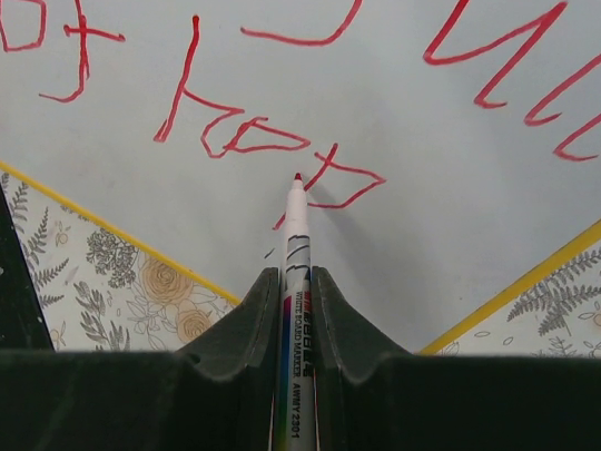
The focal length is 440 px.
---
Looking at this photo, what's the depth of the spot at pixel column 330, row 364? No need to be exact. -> ~3 inches.
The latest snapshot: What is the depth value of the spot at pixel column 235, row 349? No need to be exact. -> ~3 inches.
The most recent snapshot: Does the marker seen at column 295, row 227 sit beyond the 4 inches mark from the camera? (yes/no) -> Yes.
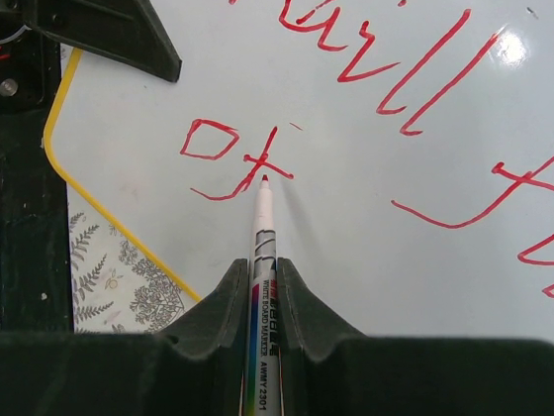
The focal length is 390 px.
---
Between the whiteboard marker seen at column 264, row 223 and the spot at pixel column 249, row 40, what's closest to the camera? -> The whiteboard marker seen at column 264, row 223.
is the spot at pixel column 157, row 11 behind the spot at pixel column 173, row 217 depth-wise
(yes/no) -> No.
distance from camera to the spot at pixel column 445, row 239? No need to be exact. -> ~8 inches.
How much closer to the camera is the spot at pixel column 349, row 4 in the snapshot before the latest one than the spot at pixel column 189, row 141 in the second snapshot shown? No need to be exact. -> 4 inches.
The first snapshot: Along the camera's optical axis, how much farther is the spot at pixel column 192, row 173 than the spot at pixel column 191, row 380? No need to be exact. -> ~7 inches.
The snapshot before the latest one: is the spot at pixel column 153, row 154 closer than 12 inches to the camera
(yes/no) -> Yes.
